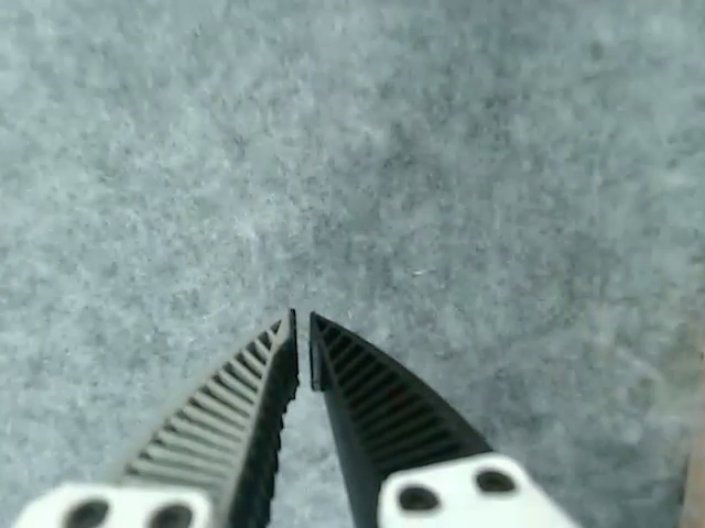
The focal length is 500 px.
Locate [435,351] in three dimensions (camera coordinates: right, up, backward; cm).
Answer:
(2.4, -2.5, -14.3)

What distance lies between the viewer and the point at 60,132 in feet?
0.452

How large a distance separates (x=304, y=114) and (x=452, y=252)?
5.6cm

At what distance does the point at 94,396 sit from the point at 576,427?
139mm

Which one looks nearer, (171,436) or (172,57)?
(171,436)

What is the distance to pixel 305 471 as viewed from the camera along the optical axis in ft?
0.479

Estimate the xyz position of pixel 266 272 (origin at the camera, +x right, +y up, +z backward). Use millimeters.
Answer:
(-24, -2, -141)

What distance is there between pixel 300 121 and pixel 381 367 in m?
0.072

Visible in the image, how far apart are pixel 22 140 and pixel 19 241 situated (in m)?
0.028

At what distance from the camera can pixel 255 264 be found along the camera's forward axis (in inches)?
5.54

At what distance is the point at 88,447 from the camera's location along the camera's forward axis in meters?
0.145

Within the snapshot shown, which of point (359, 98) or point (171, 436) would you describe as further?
point (359, 98)

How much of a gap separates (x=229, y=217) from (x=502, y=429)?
99 mm

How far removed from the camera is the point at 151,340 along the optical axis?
0.142 meters

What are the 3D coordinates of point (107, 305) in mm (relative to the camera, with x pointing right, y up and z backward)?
(-69, -11, -141)

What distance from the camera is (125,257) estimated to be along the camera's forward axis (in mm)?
140

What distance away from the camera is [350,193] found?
0.456ft

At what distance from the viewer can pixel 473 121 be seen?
137 mm

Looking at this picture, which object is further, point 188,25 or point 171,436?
point 188,25

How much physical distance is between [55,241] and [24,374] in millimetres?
40

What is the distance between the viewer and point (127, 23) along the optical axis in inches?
5.33
